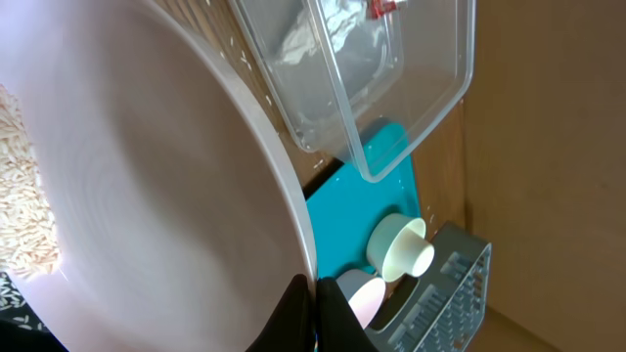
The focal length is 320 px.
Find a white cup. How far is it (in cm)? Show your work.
Location: (401, 253)
Edges: (393, 214), (404, 273)
Apparent size = √((404 − 393)² + (273 − 214)²) = 60 px
Real size ≈ 9.5 cm
Depth = focal length × real size / apparent size = 320 × 9.5 / 60 = 50.7 cm
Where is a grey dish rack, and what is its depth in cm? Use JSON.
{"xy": [433, 309], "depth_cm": 65.0}
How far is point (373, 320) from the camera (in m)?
0.669
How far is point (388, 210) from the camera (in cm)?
54.0
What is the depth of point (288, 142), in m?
0.345
